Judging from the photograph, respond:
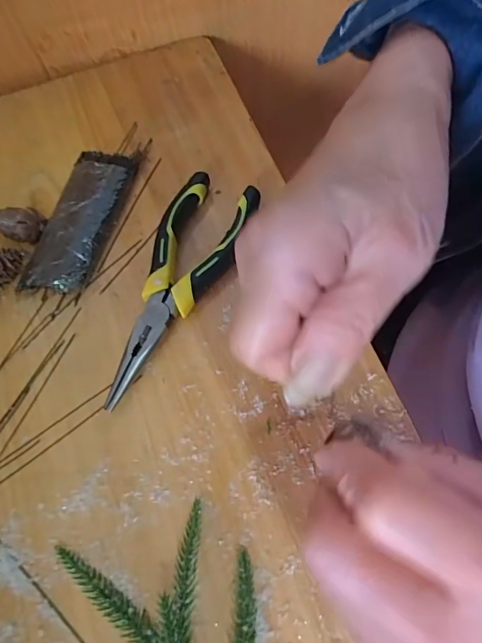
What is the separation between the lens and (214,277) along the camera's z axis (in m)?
0.254

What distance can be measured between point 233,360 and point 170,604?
0.121 metres

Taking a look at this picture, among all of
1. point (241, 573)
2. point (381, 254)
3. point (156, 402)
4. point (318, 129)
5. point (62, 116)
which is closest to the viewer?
point (381, 254)

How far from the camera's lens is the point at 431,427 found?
0.273 meters

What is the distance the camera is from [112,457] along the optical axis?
0.224 metres

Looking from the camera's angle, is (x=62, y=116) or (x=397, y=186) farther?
(x=62, y=116)

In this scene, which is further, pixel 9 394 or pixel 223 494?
pixel 9 394

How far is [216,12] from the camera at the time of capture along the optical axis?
13.44 inches

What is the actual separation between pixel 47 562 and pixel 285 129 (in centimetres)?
44.4

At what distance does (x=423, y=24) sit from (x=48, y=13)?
11.08 inches

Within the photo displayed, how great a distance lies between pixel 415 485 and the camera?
0.356 feet

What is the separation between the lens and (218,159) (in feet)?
0.979

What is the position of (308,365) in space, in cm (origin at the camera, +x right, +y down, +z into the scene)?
(2.3, 1.5, 14.1)

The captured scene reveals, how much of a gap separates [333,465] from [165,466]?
114mm

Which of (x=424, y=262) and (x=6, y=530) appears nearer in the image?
(x=424, y=262)

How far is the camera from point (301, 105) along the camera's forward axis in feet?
1.440

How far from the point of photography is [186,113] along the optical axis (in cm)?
32.0

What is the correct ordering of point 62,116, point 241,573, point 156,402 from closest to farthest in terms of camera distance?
point 241,573
point 156,402
point 62,116

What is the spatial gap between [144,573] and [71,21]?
0.380 meters

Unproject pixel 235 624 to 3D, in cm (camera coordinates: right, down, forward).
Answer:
(-0.3, 13.9, 18.8)

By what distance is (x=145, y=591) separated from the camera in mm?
199

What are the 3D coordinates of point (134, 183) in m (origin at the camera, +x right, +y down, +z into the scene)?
(-0.076, -0.098, 0.292)

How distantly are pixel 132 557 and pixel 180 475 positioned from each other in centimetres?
4.4
